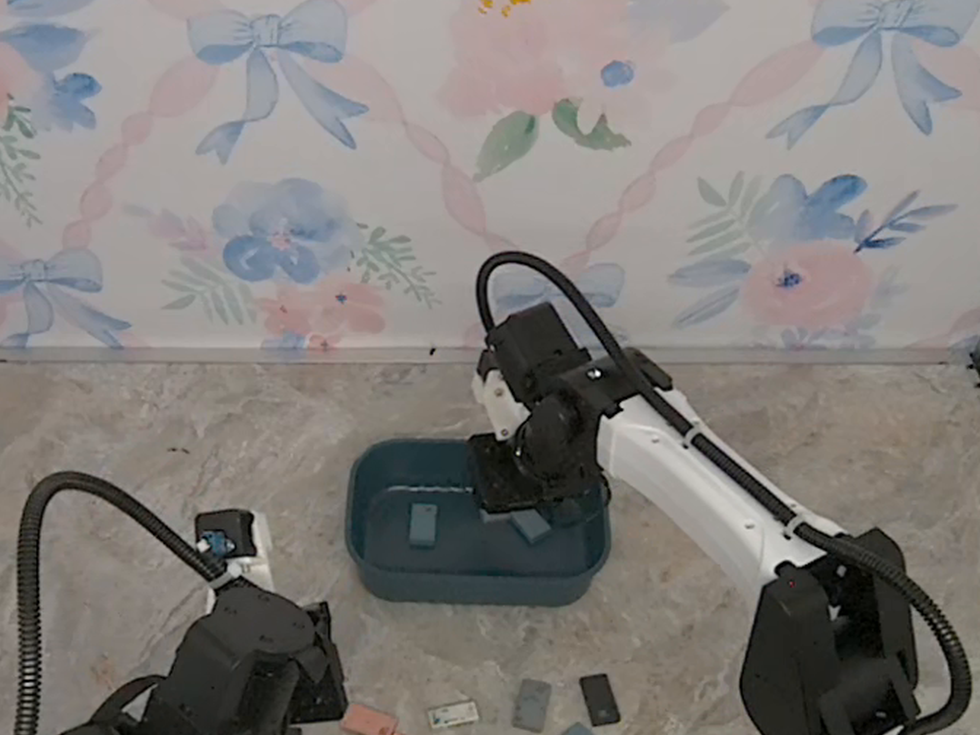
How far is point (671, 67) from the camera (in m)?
0.997
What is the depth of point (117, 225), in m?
1.122
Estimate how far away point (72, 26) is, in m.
0.965
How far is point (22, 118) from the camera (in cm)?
103.7
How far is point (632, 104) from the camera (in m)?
1.027
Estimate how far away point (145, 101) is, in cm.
102.3
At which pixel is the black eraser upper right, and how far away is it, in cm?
(597, 693), 96.5 cm
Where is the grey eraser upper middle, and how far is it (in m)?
(531, 713), 0.950 m
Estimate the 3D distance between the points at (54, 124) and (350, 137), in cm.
28.2
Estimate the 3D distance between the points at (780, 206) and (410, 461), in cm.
46.4
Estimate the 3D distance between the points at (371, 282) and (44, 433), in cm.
38.5
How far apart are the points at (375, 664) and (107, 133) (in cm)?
56.5
